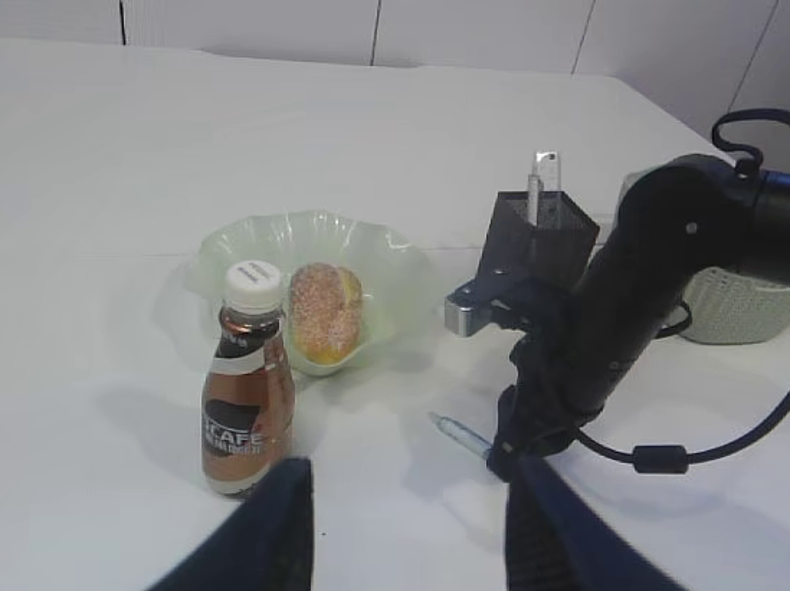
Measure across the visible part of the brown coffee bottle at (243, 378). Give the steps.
True size ~ 5.0 cm
Endpoints: (206, 378), (291, 378)
Size in the image = 291 - 206 = 85 px
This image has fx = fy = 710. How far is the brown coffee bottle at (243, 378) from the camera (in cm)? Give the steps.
Distance from the camera = focal length * true size / size in the image = 710 * 5.0 / 85 = 41.8 cm
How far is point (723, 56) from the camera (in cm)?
144.7
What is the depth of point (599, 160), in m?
1.051
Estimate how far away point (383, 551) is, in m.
0.458
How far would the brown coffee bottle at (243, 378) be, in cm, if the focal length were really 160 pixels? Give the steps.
Distance from the camera = focal length * true size / size in the image = 160 * 5.0 / 85 = 9.4 cm
